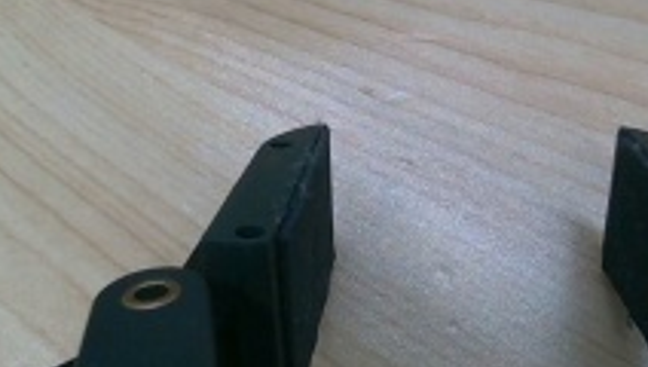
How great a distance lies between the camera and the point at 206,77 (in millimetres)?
131

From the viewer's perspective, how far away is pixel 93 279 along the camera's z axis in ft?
0.375

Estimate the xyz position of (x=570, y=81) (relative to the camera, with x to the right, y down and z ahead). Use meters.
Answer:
(0.047, -0.020, 0.121)

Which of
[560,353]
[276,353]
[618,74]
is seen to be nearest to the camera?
[276,353]

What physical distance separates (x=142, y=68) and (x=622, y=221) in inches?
3.66

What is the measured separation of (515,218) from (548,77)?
1.21 inches

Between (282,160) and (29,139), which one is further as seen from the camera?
(29,139)

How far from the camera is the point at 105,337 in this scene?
0.063 m

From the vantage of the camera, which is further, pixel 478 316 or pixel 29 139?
pixel 29 139

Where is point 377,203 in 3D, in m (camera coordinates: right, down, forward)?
(0.010, 0.003, 0.114)

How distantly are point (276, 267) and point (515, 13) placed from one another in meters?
0.085

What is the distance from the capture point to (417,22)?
13.2 cm

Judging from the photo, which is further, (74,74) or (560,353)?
(74,74)

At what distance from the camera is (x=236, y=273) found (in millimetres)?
71

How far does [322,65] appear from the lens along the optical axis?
0.129m

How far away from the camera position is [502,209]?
111 millimetres

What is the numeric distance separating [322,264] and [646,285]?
0.042 meters

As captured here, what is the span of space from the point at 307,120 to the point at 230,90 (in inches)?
0.65

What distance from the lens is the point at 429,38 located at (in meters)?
0.129

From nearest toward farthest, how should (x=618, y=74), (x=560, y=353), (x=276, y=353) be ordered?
1. (x=276, y=353)
2. (x=560, y=353)
3. (x=618, y=74)

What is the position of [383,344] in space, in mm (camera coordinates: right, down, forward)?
(10, 25, 103)

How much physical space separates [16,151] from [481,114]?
0.084 meters

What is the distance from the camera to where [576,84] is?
12.1 cm
